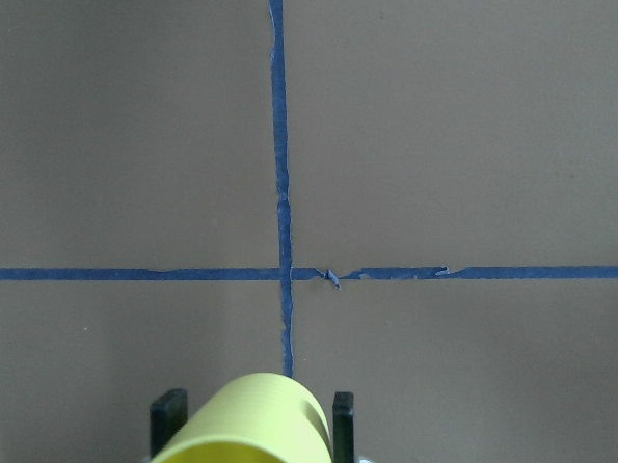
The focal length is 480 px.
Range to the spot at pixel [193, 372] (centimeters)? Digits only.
39.7
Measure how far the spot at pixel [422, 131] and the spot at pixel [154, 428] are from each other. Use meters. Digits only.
0.264
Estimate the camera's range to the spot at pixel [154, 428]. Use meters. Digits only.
0.192
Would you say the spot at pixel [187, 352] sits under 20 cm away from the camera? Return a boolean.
False
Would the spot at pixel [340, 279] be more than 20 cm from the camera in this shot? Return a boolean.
True
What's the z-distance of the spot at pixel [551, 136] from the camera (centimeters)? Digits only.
34.9
